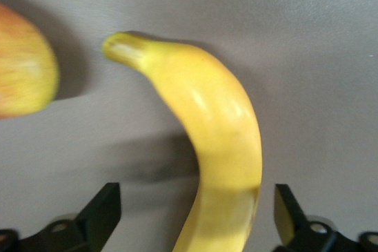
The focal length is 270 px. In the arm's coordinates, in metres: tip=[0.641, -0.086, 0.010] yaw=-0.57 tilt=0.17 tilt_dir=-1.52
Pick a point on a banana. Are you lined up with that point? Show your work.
Banana: pixel (219, 136)
Where the gripper would land: (196, 198)
Gap right in the picture ≈ 0.013 m
Gap up in the picture ≈ 0.046 m
Picture right, in the arm's axes = (cos(yaw), sin(yaw)) = (cos(-0.57), sin(-0.57)) = (0.842, -0.540)
Picture up, in the arm's axes = (-sin(yaw), cos(yaw)) = (0.540, 0.842)
Move = gap right × picture right + gap up × picture up = 0.013 × (0.842, -0.540) + 0.046 × (0.540, 0.842) = (0.036, 0.032) m
Goal = tip + move = (0.641, -0.086) + (0.036, 0.032) = (0.677, -0.054) m
Distance to move = √(0.036² + 0.032²) = 0.048 m
Lined up (within 0.02 m)? 0.048 ≥ 0.02, so no
